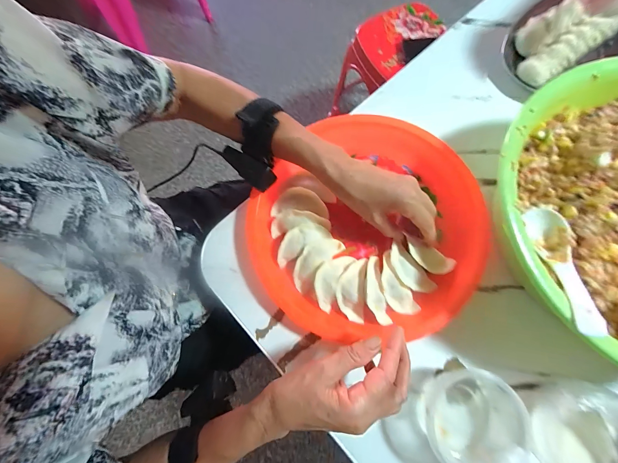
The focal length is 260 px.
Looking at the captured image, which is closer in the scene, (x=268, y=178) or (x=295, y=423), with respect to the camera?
(x=295, y=423)

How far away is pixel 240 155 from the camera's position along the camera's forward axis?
0.329 meters

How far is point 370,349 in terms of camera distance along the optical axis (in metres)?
0.248

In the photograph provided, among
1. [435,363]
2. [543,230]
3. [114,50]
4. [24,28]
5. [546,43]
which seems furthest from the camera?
[546,43]

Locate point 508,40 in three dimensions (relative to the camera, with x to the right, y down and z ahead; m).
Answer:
(0.299, -0.287, 0.397)

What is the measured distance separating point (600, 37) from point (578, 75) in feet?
0.699

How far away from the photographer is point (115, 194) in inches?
8.87

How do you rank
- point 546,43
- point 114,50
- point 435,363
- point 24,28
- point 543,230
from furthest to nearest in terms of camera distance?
1. point 546,43
2. point 435,363
3. point 543,230
4. point 114,50
5. point 24,28

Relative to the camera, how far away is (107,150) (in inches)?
9.72

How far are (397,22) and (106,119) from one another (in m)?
0.871

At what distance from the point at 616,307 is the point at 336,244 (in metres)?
0.280

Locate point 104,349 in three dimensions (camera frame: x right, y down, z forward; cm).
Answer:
(-15.8, 9.2, 20.4)

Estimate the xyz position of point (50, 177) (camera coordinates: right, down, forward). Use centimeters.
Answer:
(-18.3, -3.8, 18.7)

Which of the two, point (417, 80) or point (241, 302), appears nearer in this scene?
point (241, 302)

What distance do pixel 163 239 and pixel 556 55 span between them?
1.944 feet

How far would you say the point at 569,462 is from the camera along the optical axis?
0.923 ft

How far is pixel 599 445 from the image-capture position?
0.284 meters

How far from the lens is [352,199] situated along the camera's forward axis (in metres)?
0.300

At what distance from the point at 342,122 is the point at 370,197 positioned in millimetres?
142

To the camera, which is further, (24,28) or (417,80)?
(417,80)

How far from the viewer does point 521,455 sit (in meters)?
0.278

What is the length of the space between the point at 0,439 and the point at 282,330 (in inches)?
9.39

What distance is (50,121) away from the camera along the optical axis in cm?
20.3
